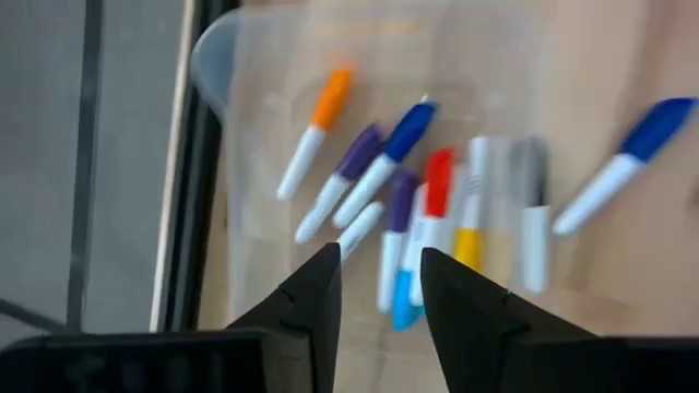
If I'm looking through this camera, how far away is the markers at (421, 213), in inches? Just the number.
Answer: 7.8
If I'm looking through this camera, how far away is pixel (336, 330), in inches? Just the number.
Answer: 3.7
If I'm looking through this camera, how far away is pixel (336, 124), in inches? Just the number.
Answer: 8.4
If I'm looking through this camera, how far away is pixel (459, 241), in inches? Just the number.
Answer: 7.8
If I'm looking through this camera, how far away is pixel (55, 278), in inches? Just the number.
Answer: 57.4
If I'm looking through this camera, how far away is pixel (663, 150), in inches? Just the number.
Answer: 6.8
